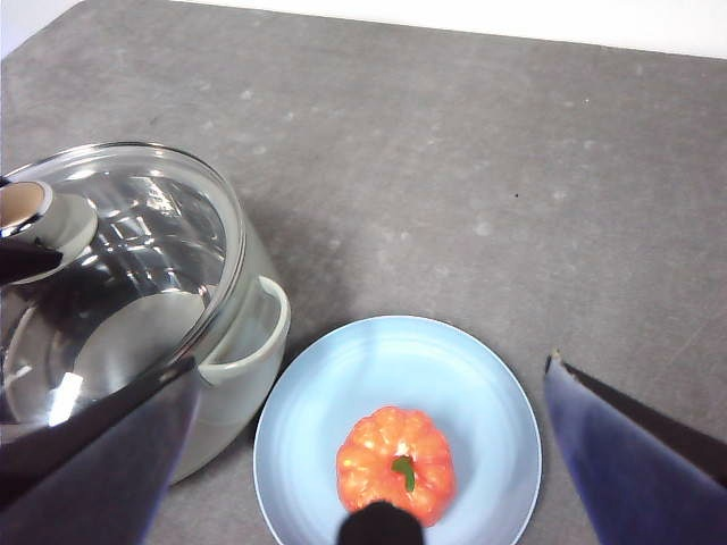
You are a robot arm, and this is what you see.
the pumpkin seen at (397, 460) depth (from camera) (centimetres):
32
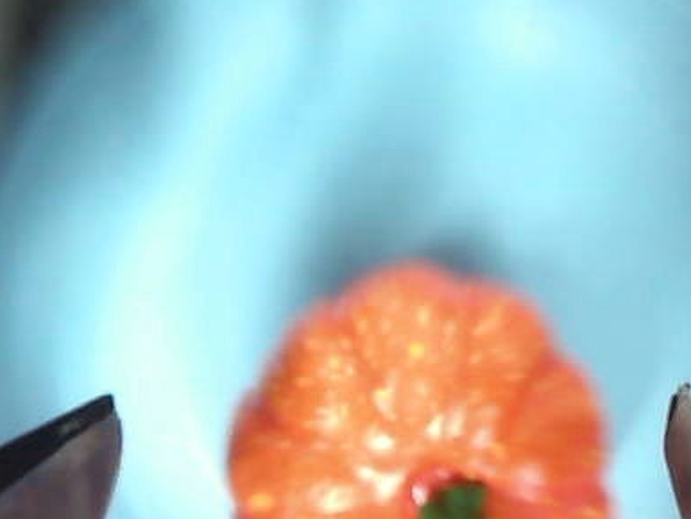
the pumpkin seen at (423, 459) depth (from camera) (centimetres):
14
